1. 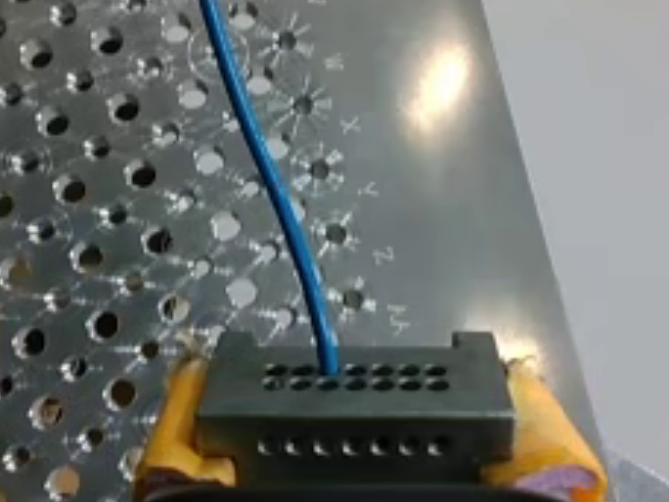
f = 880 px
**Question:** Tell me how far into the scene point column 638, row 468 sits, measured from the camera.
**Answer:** Close to 10.9 inches.

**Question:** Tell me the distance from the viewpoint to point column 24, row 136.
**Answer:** 9.9 inches from the camera.

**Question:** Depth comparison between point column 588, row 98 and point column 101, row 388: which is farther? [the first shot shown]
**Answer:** Point column 588, row 98, it's more distant.

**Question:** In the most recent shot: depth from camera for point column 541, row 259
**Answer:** About 10.4 inches.

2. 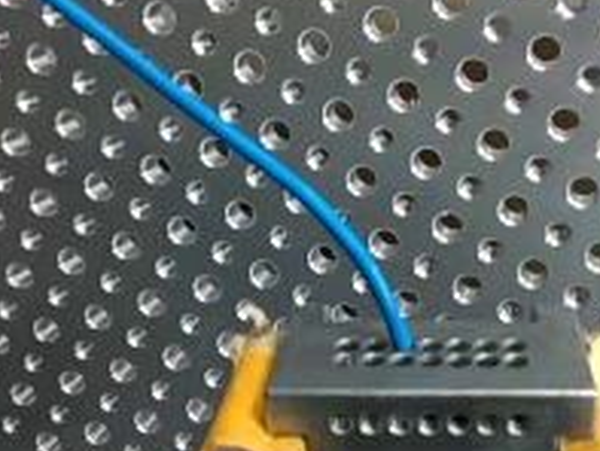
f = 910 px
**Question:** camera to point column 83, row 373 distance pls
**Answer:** It's roughly 12.5 inches from the lens.

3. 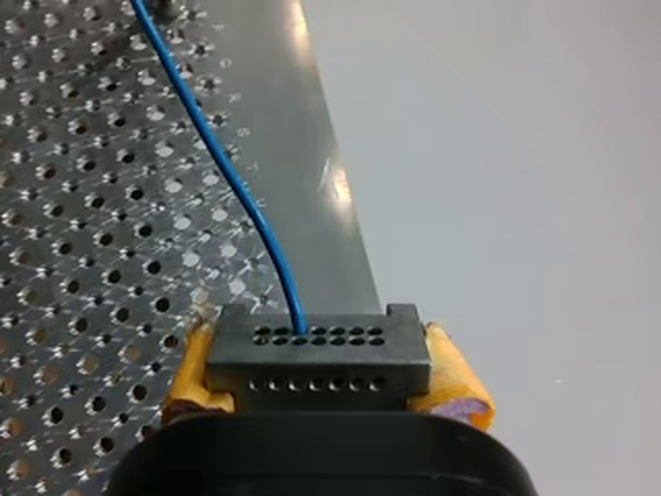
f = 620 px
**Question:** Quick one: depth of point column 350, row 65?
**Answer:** It's 14.3 inches away.

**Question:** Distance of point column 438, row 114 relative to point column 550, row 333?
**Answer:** That's roughly 5.6 inches.

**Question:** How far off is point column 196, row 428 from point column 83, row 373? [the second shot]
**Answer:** Straight line: 1.6 inches.

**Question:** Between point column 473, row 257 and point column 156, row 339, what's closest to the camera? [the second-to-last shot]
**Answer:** It's point column 473, row 257.

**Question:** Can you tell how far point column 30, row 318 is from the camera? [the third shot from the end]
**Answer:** 9.7 inches, roughly.

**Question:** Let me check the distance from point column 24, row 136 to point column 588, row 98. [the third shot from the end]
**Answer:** approx 6.8 inches

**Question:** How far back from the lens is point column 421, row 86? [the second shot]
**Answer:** Roughly 9.9 inches from the viewpoint.

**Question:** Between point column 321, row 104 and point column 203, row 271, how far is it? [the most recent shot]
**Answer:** Close to 4.5 inches.

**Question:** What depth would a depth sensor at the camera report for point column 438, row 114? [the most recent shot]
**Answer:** Its depth is about 14.5 inches.

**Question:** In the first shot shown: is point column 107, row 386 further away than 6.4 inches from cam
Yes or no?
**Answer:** yes

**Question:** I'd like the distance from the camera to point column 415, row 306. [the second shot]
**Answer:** 10.9 inches or so.

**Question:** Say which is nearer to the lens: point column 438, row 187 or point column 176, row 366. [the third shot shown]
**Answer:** The closer one is point column 176, row 366.

